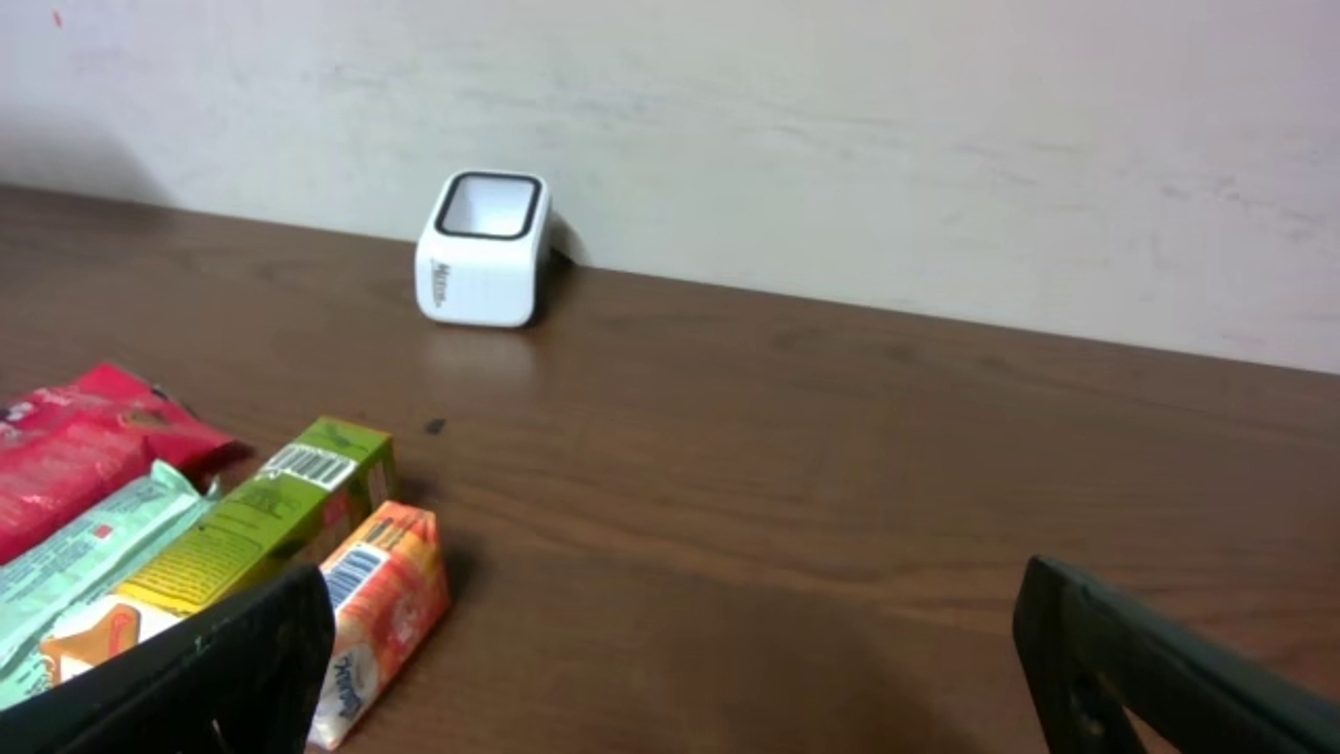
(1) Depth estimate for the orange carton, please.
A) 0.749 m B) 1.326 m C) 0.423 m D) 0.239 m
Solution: D
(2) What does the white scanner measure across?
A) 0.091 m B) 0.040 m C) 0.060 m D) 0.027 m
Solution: A
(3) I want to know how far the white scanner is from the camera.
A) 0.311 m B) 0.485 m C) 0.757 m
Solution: B
